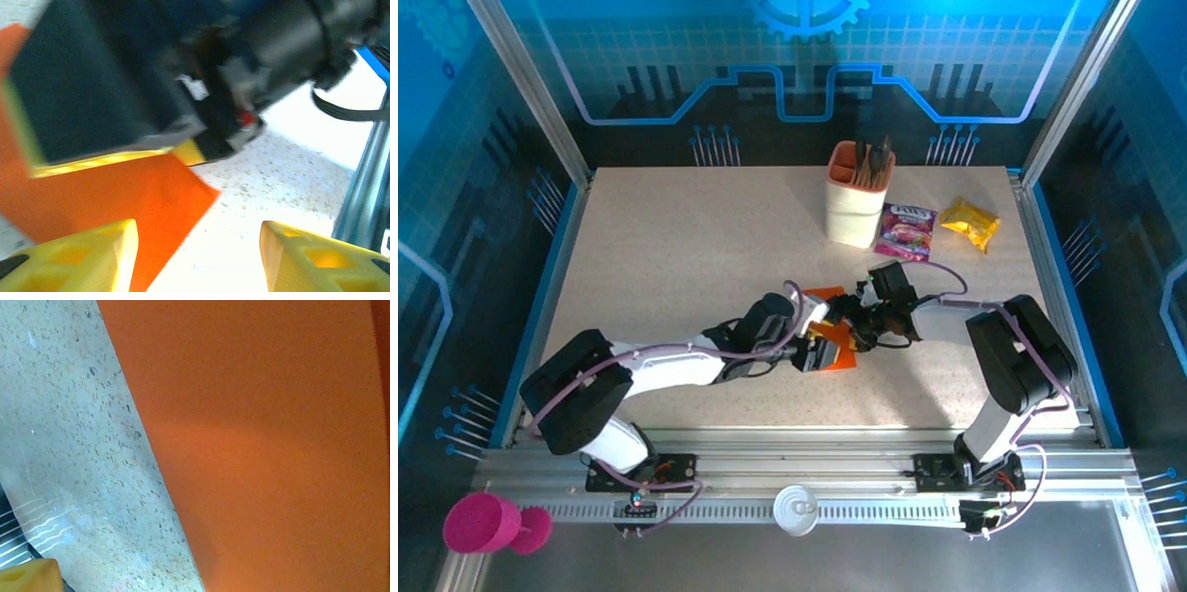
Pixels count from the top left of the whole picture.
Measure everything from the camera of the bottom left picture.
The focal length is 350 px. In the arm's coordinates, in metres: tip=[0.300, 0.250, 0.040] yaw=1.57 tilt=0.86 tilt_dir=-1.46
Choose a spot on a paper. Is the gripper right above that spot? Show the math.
Paper: at (275, 436)
Where the gripper would land: (261, 519)
Gap right in the image ≈ 0.001 m
Gap up in the image ≈ 0.032 m
Image right, in the arm's axes = (cos(yaw), sin(yaw)) = (cos(1.57), sin(1.57)) = (0.001, 1.000)
Image up, in the arm's axes = (-sin(yaw), cos(yaw)) = (-1.000, 0.001)
Move = gap right × image right + gap up × image up = 0.001 × (0.001, 1.000) + 0.032 × (-1.000, 0.001) = (-0.032, 0.001) m
New position = tip + move = (0.300, 0.250) + (-0.032, 0.001) = (0.268, 0.251) m
Length of the move = √((-0.032)² + 0.001²) = 0.032 m
Lined up (within 0.02 m)? 0.032 ≥ 0.02, so no
